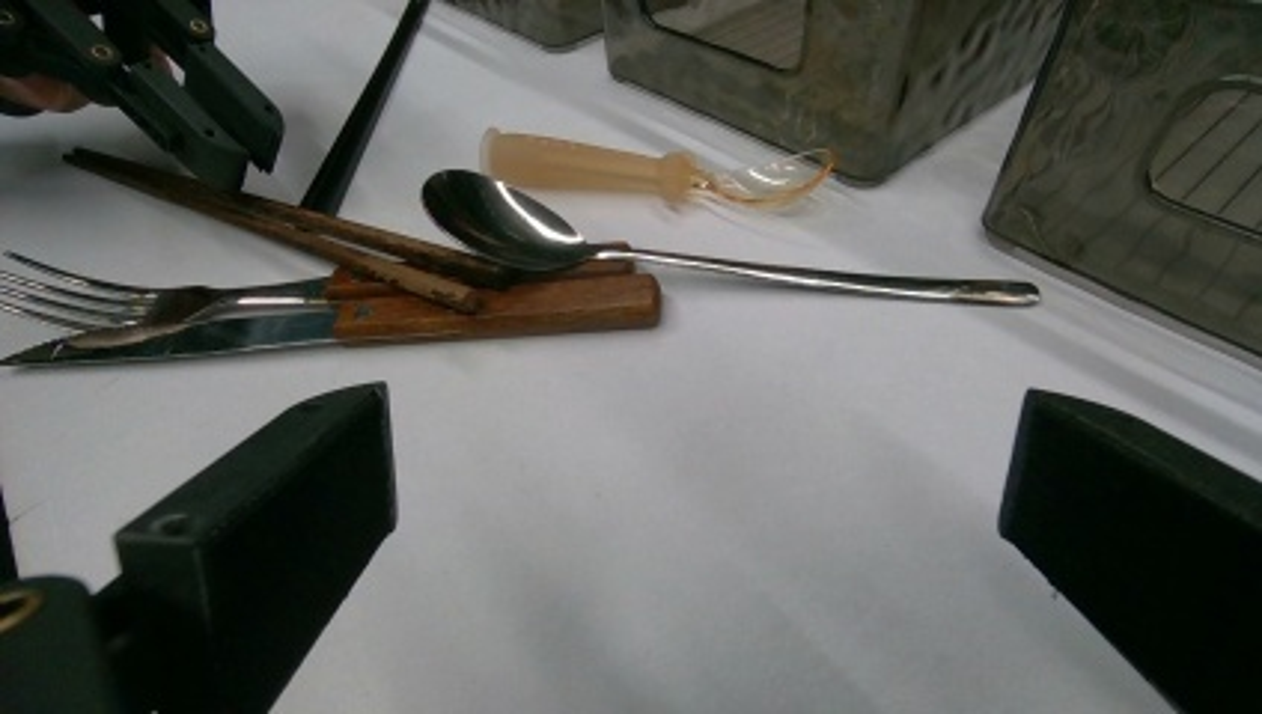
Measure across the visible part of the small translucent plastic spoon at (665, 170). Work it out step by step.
True size ≈ 12.5 cm
Endpoints: (482, 159), (823, 180)
Size in pixels = √((823 - 482)² + (180 - 159)²) = 342 px
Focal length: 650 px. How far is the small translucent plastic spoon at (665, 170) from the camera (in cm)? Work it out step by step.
Depth = focal length × true size / size in pixels = 650 × 12.5 / 342 = 23.8 cm
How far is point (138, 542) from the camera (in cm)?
5.6
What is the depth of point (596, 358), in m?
0.187
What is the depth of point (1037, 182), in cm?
18.4
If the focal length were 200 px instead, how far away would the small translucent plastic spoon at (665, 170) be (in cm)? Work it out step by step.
Depth = focal length × true size / size in pixels = 200 × 12.5 / 342 = 7.3 cm
